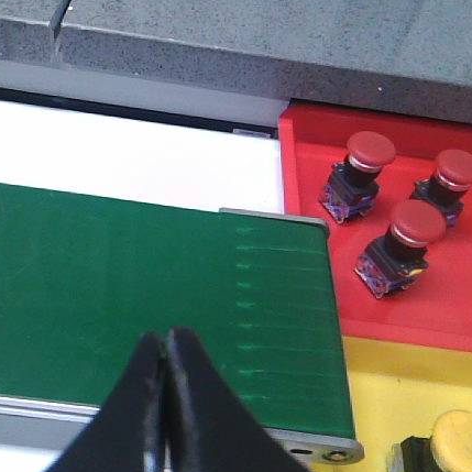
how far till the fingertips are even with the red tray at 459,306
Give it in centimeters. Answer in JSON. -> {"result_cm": 28.1}
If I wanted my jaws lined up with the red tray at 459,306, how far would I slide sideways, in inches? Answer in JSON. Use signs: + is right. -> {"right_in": 8.9}
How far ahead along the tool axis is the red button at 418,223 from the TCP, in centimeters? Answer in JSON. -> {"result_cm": 25.7}
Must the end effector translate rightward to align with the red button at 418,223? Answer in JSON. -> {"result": true}
